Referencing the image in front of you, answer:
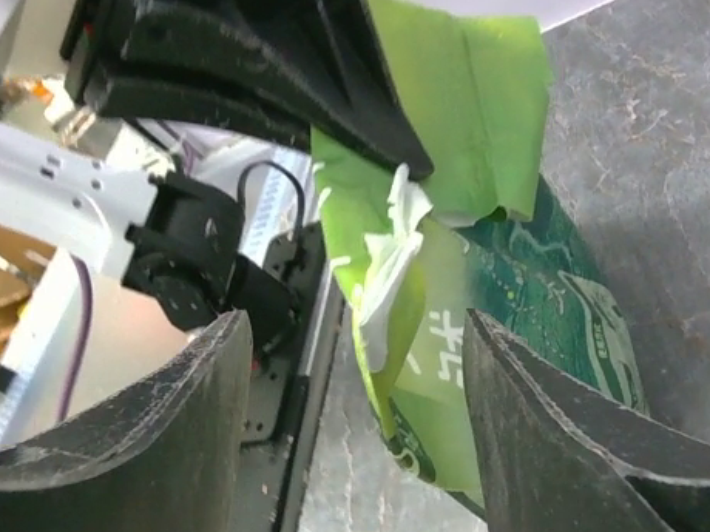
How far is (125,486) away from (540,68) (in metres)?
0.263

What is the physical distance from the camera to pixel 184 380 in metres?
0.105

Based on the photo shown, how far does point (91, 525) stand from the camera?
63mm

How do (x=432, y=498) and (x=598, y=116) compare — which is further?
(x=598, y=116)

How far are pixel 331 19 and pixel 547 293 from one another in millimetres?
131

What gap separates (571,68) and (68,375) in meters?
0.592

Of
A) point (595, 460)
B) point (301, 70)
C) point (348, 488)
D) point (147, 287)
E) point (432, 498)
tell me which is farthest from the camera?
point (147, 287)

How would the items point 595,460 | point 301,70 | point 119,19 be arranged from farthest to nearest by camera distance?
point 301,70 → point 119,19 → point 595,460

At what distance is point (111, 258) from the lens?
432 mm

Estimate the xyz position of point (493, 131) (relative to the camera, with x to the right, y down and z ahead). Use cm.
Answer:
(5.6, -5.5, 27.0)

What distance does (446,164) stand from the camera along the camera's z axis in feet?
0.828

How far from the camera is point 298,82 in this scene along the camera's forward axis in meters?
0.225

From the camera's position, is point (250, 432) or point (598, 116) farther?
point (250, 432)

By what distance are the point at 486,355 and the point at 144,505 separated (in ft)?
0.216

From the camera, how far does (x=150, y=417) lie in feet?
0.294

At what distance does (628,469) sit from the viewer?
65 millimetres

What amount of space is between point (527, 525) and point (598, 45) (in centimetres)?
47.9

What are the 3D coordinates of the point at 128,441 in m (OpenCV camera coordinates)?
(-0.027, 0.021, 0.080)

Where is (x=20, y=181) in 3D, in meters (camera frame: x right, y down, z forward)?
(-0.205, -0.052, 0.407)

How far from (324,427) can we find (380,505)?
0.078 meters

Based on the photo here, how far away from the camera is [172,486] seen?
89 mm

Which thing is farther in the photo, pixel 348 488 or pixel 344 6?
pixel 348 488

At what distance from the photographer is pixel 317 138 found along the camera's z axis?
0.767 ft
